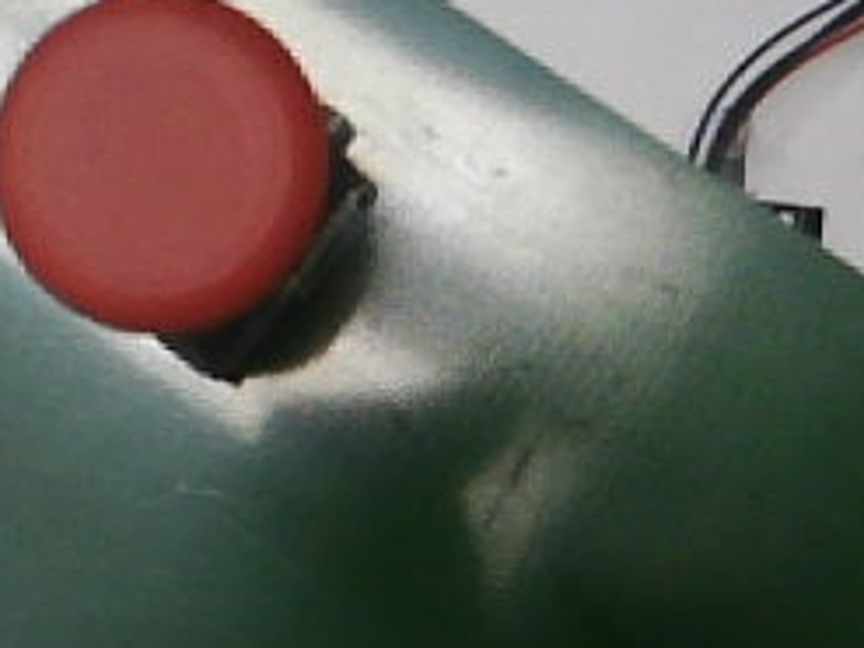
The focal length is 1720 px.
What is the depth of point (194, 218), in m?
0.161
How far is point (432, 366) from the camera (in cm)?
25.6
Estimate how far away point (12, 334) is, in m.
0.263
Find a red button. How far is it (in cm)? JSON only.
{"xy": [162, 148], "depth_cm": 16.1}
